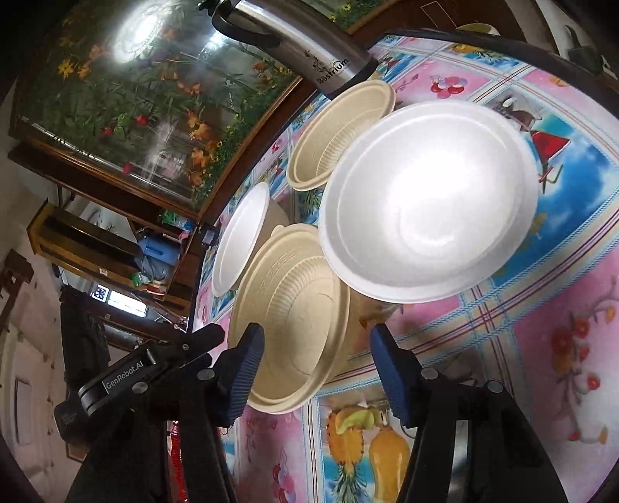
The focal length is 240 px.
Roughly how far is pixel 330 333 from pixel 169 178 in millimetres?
1615

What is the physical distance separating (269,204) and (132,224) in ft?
7.21

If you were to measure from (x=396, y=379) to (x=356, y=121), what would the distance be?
0.27 m

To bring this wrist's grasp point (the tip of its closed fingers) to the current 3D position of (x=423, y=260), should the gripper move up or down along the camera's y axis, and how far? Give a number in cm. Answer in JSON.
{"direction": "up", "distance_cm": 4.0}

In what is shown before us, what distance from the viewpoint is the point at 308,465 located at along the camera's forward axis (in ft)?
0.46

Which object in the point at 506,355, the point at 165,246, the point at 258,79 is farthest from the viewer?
the point at 165,246

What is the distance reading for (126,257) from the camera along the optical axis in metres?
1.81

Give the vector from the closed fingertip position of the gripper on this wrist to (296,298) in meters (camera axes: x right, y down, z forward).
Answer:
(-0.020, -0.005, 0.103)

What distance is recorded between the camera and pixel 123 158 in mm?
1053

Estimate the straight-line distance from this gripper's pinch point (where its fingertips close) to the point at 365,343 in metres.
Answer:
0.04

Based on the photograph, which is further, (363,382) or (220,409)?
(363,382)

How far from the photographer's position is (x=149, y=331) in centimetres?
307.8

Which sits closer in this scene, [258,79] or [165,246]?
[258,79]

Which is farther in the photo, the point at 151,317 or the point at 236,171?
the point at 151,317

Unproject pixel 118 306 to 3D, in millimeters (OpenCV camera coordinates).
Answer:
(-3541, 721, 3151)

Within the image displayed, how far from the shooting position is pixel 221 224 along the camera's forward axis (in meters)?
0.65

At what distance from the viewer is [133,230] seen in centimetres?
172.3

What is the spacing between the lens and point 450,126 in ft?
0.36

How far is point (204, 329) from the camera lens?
171mm

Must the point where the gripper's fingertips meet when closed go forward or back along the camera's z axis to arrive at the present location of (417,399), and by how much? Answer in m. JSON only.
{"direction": "back", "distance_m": 0.061}

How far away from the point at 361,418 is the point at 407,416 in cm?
8.3

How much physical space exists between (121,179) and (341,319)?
175.7 cm

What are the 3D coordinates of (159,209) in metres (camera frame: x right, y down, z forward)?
(-1.169, -0.424, 1.473)

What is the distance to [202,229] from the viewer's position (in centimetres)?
60.6

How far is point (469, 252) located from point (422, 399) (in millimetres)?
91

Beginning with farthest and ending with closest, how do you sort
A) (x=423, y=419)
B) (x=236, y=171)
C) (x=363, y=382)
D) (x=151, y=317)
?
(x=151, y=317)
(x=236, y=171)
(x=363, y=382)
(x=423, y=419)

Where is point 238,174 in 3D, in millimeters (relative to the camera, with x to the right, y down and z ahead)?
(-448, -534, 1264)
